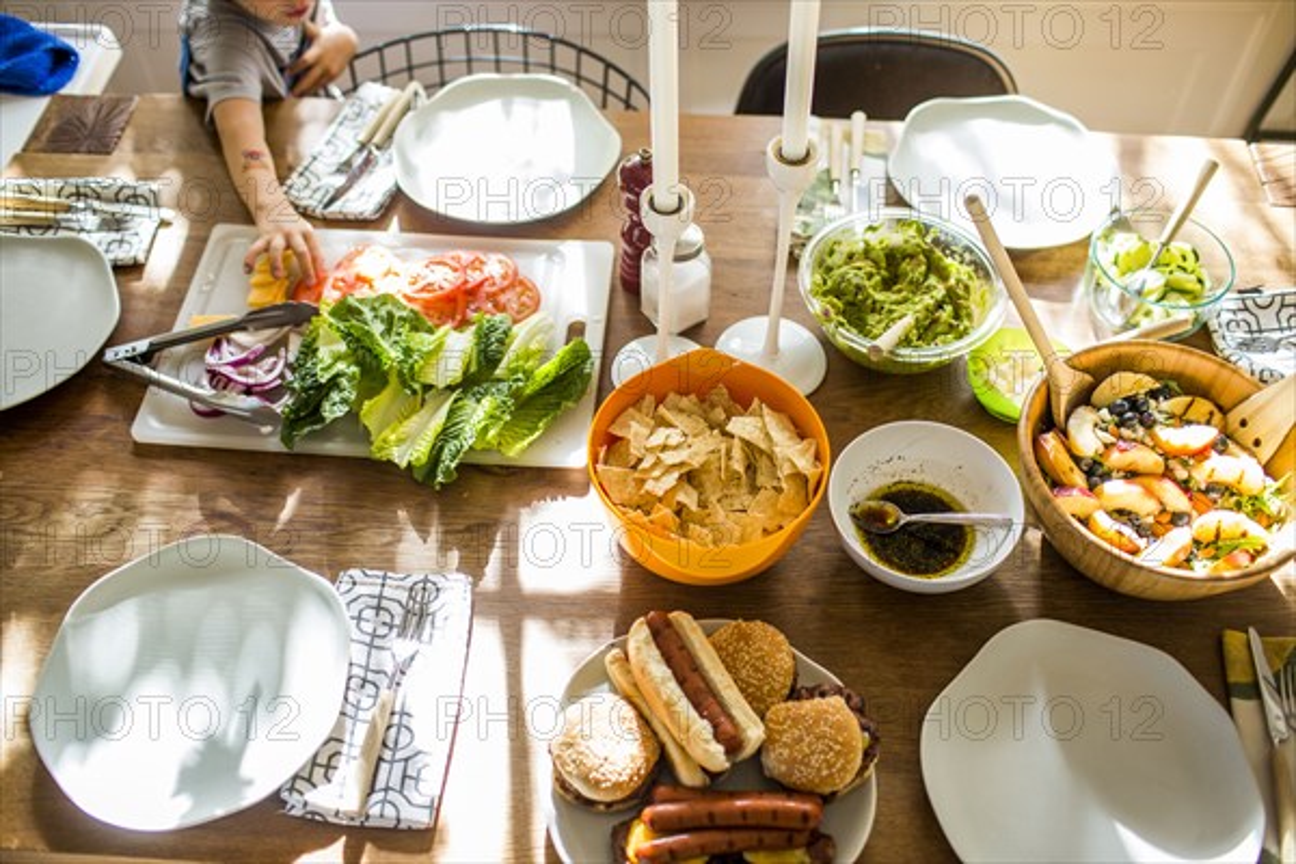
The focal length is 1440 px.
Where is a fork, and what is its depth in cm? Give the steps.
Pixel: (383, 705)
Edge pixels: (344, 813), (426, 584)
Apparent span = √((426 - 344)² + (813 - 584)²) = 243 px
Physical span ≈ 19.7 cm
Distance from the camera = focal length × physical span / apparent span = 1440 × 19.7 / 243 = 116.7 cm
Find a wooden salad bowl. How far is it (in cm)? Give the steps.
Pixel: (1107, 556)
Edge pixels: (1126, 342), (1169, 599)
Apparent span = √((1169 - 1126)² + (599 - 342)²) = 261 px
Physical span ≈ 22.0 cm
Distance from the camera = focal length × physical span / apparent span = 1440 × 22.0 / 261 = 121.4 cm
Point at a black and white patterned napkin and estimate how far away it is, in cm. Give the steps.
Pixel: (413, 703)
Edge pixels: (363, 824), (424, 575)
Apparent span = √((424 - 363)² + (824 - 575)²) = 256 px
Physical span ≈ 21.3 cm
Distance from the camera = focal length × physical span / apparent span = 1440 × 21.3 / 256 = 119.8 cm
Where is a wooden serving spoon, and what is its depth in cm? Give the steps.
Pixel: (1053, 361)
Edge pixels: (968, 195), (1074, 407)
Apparent span = √((1074 - 968)² + (407 - 195)²) = 237 px
Physical span ≈ 20.8 cm
Distance from the camera = focal length × physical span / apparent span = 1440 × 20.8 / 237 = 126.4 cm
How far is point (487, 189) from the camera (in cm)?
158.7
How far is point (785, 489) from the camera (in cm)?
121.9
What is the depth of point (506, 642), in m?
1.244
